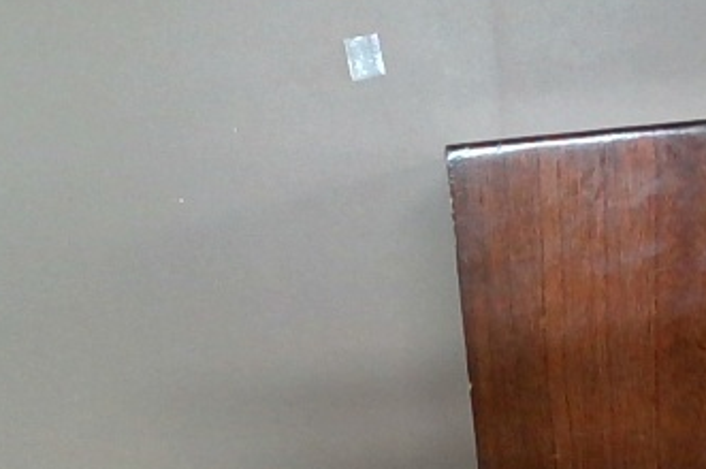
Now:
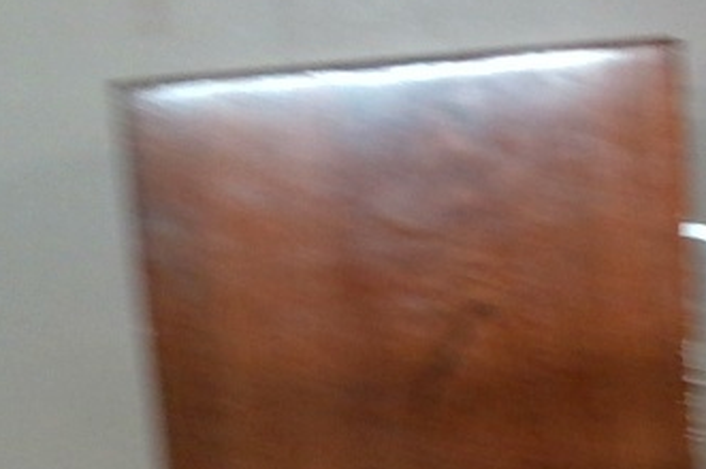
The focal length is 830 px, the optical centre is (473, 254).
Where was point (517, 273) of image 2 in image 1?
out of view
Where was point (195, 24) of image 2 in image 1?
[412, 71]
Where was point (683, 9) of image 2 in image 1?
out of view
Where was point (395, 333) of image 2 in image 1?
out of view
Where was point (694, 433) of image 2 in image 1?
out of view
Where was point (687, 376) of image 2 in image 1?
out of view
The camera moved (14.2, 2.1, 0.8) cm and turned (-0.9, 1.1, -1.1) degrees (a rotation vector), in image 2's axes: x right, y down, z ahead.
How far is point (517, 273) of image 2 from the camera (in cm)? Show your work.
Match in image 1: out of view, so can't triangulate
Depth ≈ 38.1 cm
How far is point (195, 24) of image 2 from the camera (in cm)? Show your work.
Match in image 1: (412, 71)
Lens distortion: small
Corrected for the turn = (412, 71) rotated by (0.9, -1.1, 1.1) degrees = (399, 56)
Shift in x = 399 - 195 = 204 px
Pixels from centre = 399 - 473 = -74 px
Depth = (focal length · move right - pixels from centre · move ahead) / shift = (830 · 14.2 - (-74) · 0.8) / 204 = (11786 - (-59.2)) / 204 = 11845.2 / 204 = 58.1 cm
